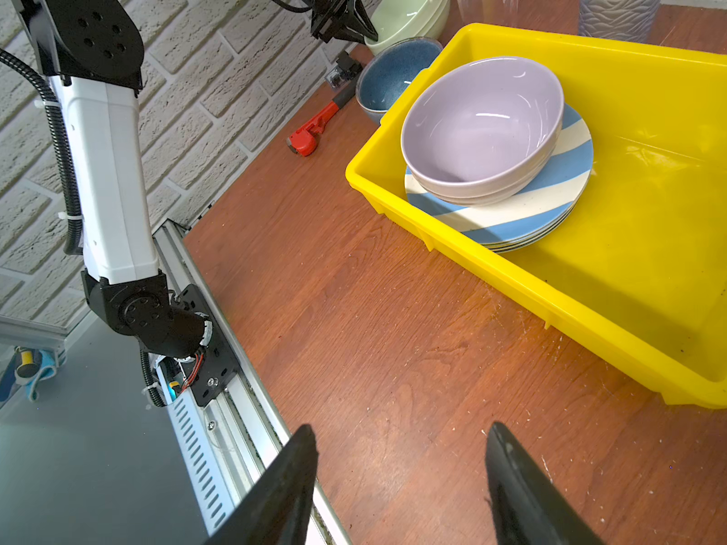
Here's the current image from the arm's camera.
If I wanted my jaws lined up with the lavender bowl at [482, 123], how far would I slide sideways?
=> Right: 9.8 cm
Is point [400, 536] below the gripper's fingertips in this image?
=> Yes
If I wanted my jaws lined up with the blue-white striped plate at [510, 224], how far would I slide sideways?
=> Right: 11.5 cm
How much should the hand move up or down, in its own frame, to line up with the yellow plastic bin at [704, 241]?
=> Down: 2.1 cm
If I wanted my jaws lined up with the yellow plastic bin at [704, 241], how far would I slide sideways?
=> Right: 28.4 cm
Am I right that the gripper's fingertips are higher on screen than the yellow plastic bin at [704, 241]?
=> No
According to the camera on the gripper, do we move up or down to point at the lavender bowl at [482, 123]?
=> Up
